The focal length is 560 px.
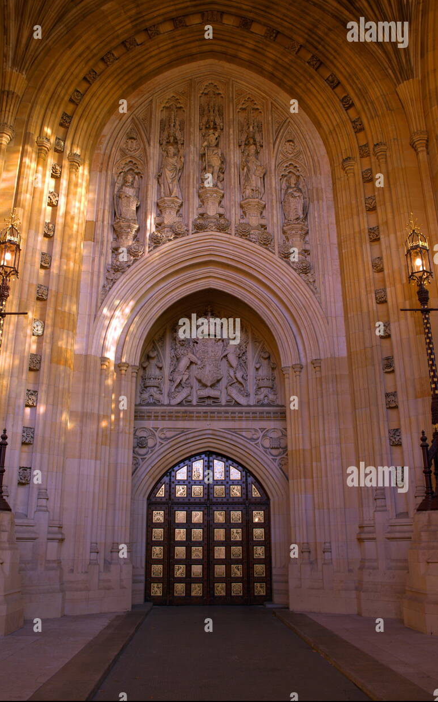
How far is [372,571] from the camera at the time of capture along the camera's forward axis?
445 inches

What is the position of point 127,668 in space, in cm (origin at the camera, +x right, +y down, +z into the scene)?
(-112, 387, 678)

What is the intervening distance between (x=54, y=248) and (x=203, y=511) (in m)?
7.48

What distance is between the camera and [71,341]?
13.1 m

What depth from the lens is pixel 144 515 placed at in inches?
549

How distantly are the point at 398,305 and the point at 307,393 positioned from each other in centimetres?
296

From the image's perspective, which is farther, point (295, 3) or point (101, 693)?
point (295, 3)

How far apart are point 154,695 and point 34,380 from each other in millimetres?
7947

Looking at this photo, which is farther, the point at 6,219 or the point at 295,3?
the point at 295,3

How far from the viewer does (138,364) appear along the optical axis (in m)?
14.0

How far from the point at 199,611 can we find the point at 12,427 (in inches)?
231

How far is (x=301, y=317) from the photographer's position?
14.1 metres

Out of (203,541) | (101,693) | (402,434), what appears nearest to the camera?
(101,693)

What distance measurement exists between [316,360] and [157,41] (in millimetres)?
9955

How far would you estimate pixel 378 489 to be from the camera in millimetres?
11887

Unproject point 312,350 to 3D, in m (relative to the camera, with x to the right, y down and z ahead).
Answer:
(2.30, -0.01, 13.76)

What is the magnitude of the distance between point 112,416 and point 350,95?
406 inches

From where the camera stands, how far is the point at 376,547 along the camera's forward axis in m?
11.5

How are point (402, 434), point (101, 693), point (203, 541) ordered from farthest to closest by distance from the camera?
point (203, 541) > point (402, 434) > point (101, 693)

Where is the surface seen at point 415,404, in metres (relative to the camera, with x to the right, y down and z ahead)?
(4.11, 1.11, 11.78)

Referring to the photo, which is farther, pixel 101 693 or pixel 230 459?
pixel 230 459

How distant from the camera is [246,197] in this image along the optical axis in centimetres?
1553

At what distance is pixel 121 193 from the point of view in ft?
50.0
